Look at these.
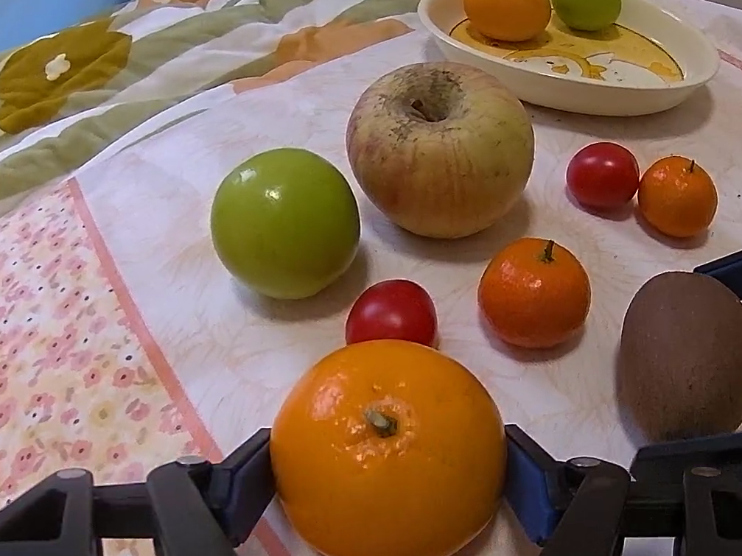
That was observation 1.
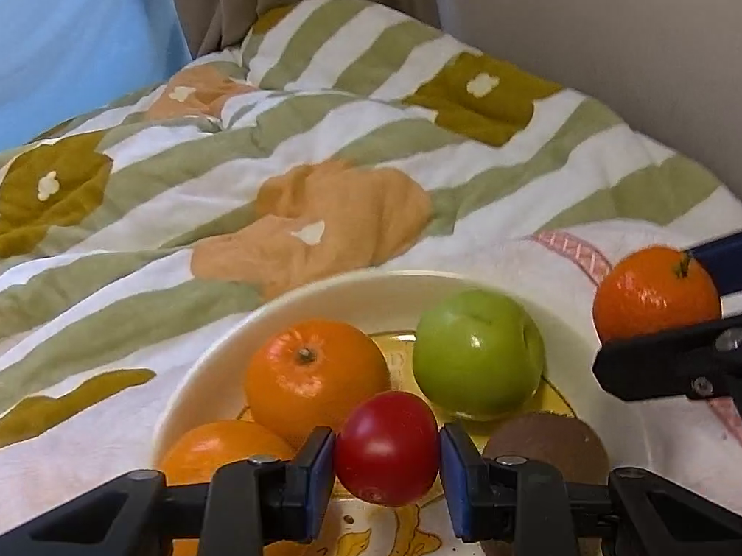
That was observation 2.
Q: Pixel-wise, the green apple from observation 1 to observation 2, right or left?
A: right
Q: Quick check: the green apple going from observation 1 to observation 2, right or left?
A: right
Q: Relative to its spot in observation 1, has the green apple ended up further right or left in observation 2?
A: right
